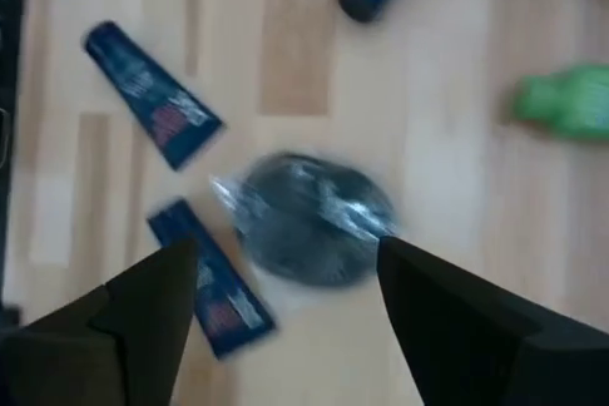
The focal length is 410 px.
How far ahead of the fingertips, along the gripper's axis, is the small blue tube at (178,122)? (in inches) In the gripper's forward direction, the gap from the tips to the small blue tube at (178,122) measures 6.9in.
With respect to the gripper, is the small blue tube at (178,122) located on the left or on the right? The small blue tube at (178,122) is positioned to the gripper's left.
